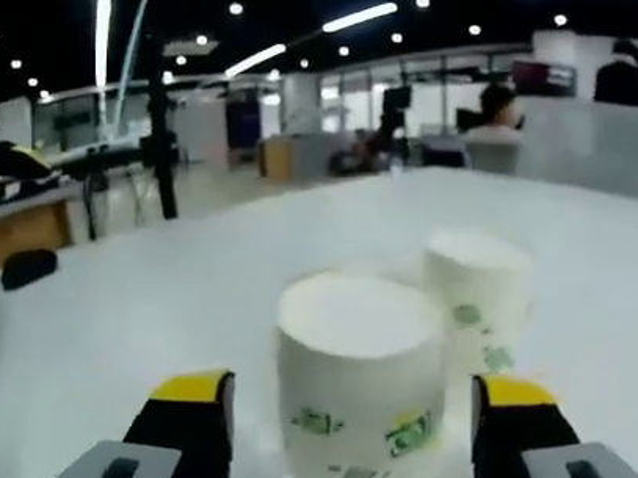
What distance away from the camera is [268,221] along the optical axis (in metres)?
0.506

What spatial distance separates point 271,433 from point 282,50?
6153 mm

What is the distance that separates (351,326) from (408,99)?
4.764 m

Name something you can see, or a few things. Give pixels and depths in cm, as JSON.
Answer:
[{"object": "upturned cup", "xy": [361, 398], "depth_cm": 7.8}]

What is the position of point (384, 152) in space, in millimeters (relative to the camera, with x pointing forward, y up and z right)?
(5413, 1460, 1101)

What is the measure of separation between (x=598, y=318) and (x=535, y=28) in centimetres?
536.9

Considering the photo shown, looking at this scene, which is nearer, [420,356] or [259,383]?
[420,356]

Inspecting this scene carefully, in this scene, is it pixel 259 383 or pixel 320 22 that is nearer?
pixel 259 383

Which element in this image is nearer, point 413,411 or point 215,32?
point 413,411

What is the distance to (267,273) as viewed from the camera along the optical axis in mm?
327

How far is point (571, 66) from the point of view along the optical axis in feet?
6.322

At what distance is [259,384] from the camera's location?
0.178 metres

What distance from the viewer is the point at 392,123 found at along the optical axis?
15.973ft

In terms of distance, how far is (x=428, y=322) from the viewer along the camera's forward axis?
9.0 centimetres

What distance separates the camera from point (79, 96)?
455.2 centimetres

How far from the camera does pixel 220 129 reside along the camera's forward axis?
5536 millimetres

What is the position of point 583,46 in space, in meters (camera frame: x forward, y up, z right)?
(2.871, 2.662, 3.558)

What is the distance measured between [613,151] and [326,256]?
851 millimetres
